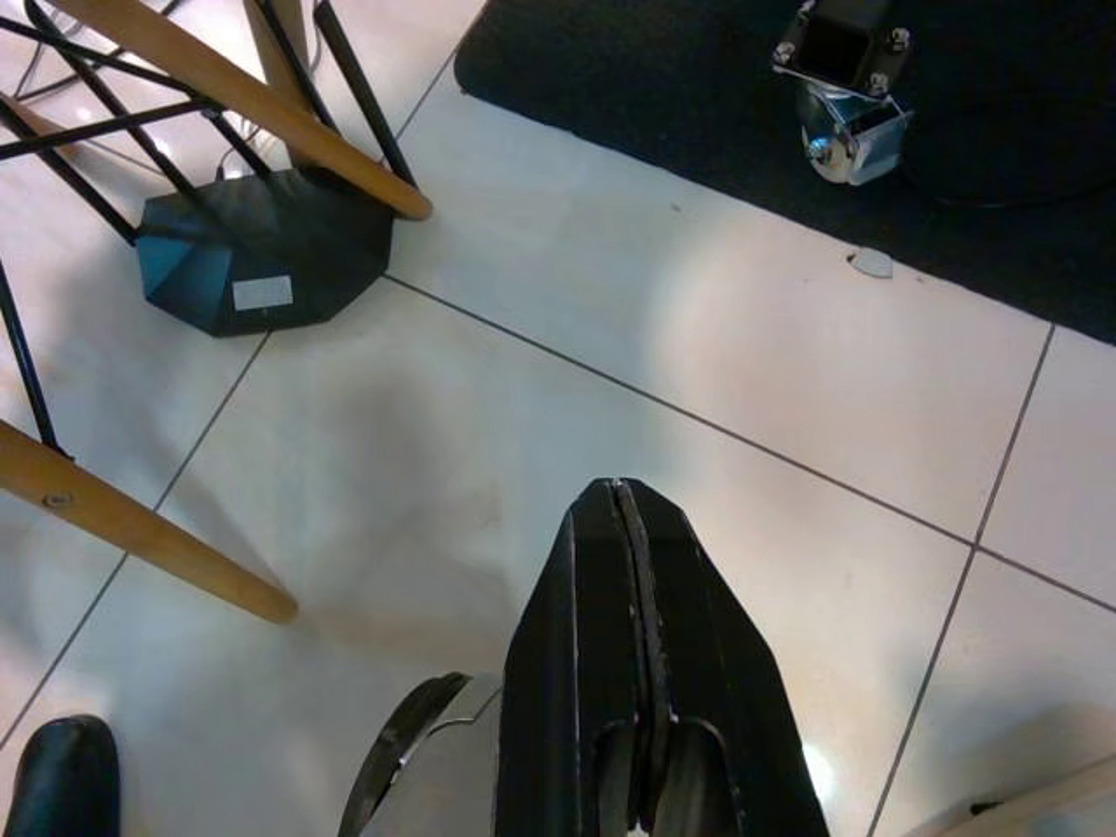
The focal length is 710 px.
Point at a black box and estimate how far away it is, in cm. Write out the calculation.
Position in the image: (262, 262)
Opposite edges: (140, 272), (393, 232)
Apparent span = √((393 − 140)² + (272 − 232)²) = 256 px
Real span ≈ 24.7 cm
Distance = focal length × real span ÷ apparent span = 710 × 24.7 ÷ 256 = 68.5 cm
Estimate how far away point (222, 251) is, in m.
0.659
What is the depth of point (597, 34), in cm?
70.7
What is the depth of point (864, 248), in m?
0.628
